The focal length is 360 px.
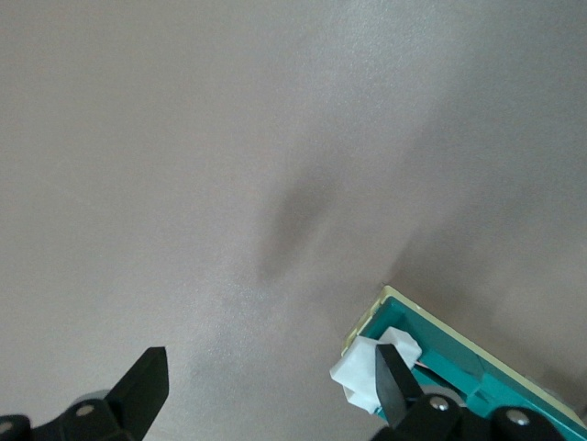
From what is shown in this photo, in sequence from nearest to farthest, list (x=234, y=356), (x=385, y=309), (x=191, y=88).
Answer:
(x=385, y=309) < (x=191, y=88) < (x=234, y=356)

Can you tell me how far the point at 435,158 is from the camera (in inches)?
7.12

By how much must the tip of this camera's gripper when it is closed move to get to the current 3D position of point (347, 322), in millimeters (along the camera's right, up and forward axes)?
(40, 3, 39)

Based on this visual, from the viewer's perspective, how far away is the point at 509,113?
0.563 ft

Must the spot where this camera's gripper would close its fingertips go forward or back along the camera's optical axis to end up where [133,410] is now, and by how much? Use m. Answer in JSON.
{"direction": "back", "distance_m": 0.046}

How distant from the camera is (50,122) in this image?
21.6cm

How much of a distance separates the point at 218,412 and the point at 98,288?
11.1 centimetres

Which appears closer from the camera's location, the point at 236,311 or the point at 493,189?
the point at 493,189

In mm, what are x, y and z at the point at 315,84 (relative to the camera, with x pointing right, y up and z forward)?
(10, 72, 185)

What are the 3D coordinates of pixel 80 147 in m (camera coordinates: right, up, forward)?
(-0.132, 0.045, 0.215)

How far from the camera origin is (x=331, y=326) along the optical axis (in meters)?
0.20

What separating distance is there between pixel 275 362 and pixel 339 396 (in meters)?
0.04

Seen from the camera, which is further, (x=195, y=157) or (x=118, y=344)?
(x=118, y=344)

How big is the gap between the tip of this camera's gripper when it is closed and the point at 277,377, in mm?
62

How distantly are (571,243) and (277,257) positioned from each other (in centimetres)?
15.2

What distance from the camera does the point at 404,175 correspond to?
0.18 m

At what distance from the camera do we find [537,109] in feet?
0.56

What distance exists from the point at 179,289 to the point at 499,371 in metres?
0.18

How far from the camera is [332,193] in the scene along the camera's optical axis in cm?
19.3

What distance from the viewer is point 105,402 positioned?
0.353ft

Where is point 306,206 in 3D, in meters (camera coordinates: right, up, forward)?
(0.006, 0.009, 0.196)

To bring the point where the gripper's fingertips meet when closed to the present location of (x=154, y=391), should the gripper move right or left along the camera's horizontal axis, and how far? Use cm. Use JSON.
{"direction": "left", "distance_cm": 4.3}

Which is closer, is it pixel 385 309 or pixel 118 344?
pixel 385 309

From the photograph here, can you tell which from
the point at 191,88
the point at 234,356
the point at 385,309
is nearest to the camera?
the point at 385,309

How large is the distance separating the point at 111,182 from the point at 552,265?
9.84 inches

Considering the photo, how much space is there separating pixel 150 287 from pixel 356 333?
128mm

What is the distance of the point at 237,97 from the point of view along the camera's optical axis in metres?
0.19
